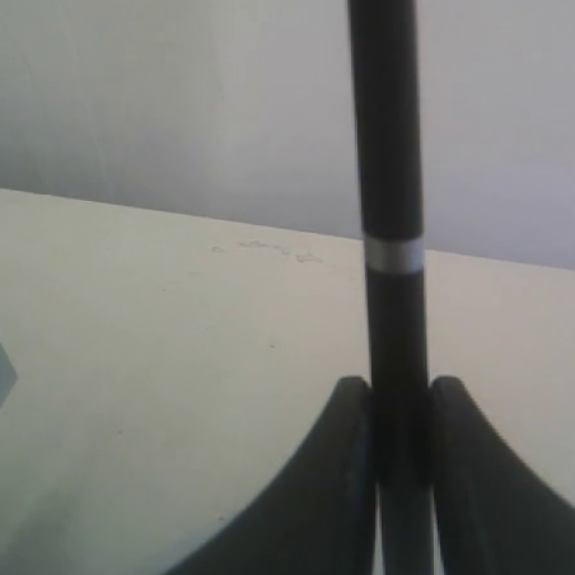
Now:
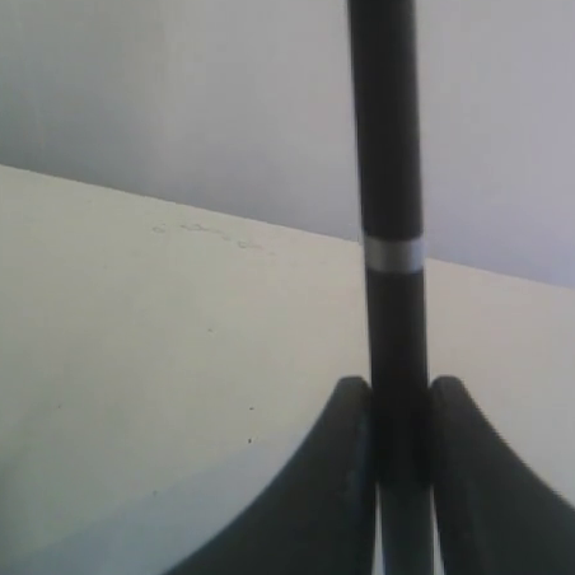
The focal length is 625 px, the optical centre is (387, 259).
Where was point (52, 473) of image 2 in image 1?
[114, 504]
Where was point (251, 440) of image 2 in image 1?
hidden
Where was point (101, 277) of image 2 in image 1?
[161, 299]
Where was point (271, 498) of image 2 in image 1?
on the gripper
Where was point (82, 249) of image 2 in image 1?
[142, 273]
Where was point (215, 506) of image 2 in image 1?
hidden
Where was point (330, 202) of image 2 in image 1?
hidden
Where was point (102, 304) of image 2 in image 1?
[162, 326]
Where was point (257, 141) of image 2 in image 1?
[311, 153]
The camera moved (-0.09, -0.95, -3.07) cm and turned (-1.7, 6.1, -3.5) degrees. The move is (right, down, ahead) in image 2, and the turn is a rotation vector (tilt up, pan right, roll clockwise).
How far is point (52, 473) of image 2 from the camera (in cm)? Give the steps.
Match in image 1: (114, 504)
Lens distortion: small
Corrected for the turn = (114, 504) rotated by (1.7, -6.1, 3.5) degrees = (19, 476)
Parallax in x = 19 - 52 = -33 px
Pixels from centre = 19 - 387 = -368 px
Depth = (focal length × move right - pixels from centre × move ahead) / parallax = (625 × (-0.09) - (-368) × (-3.07)) / (-33) = (-56.25 - 1129.76) / (-33) = -1186.01 / (-33) = 35.9 cm
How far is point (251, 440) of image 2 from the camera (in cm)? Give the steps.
Match in image 1: hidden, so can't triangulate
Depth by eye ≈ 38.9 cm
